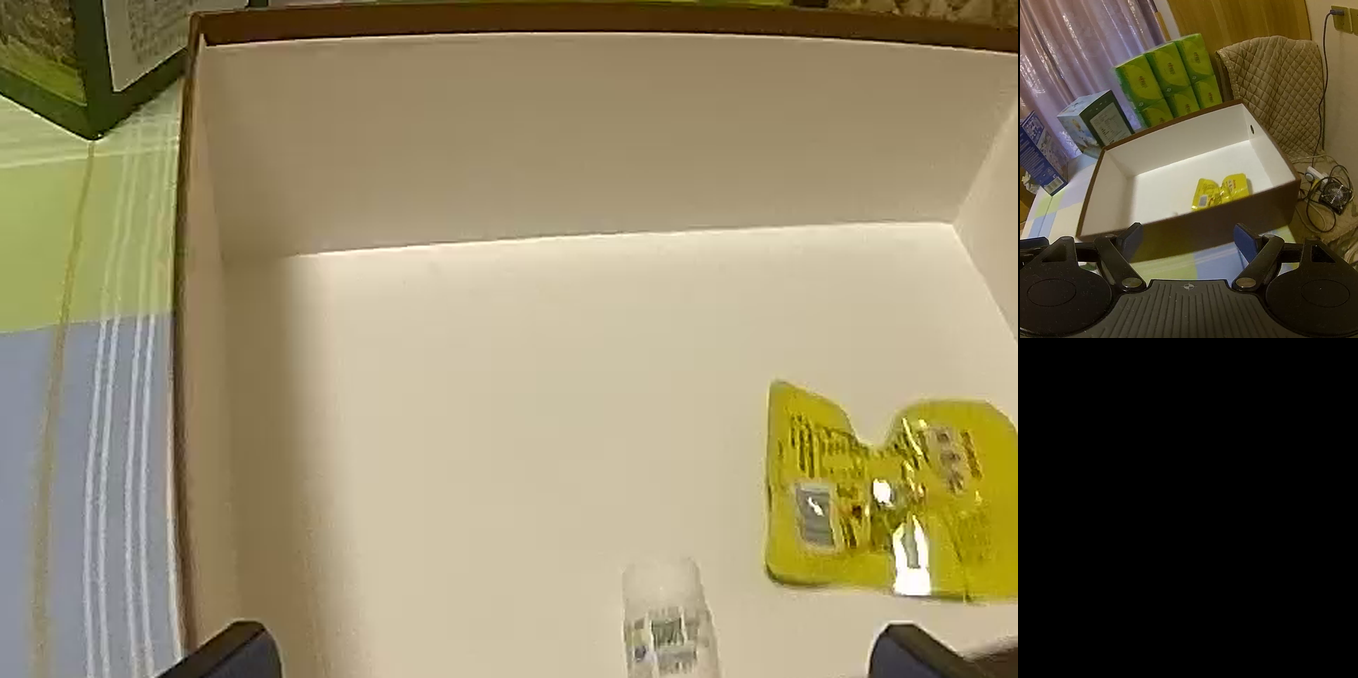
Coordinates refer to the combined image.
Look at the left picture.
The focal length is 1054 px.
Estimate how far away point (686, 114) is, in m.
0.39
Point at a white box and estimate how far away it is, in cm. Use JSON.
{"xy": [605, 85], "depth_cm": 36.6}
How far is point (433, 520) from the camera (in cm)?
34.2
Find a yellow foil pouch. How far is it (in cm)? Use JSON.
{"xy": [892, 491], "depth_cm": 36.1}
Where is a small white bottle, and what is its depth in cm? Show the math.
Position in the image: (672, 647)
Endpoints: (624, 646), (714, 633)
Apparent span = sqrt((714 - 624)^2 + (646 - 633)^2) = 91 px
True span ≈ 2.8 cm
Distance from the camera = focal length * true span / apparent span = 1054 * 2.8 / 91 = 32.4 cm
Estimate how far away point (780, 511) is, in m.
0.35
